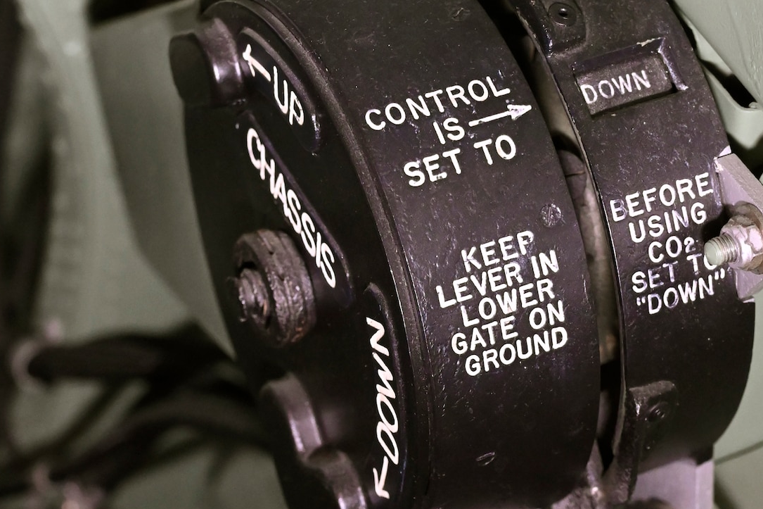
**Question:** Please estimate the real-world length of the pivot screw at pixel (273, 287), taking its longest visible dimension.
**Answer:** 2.7 cm

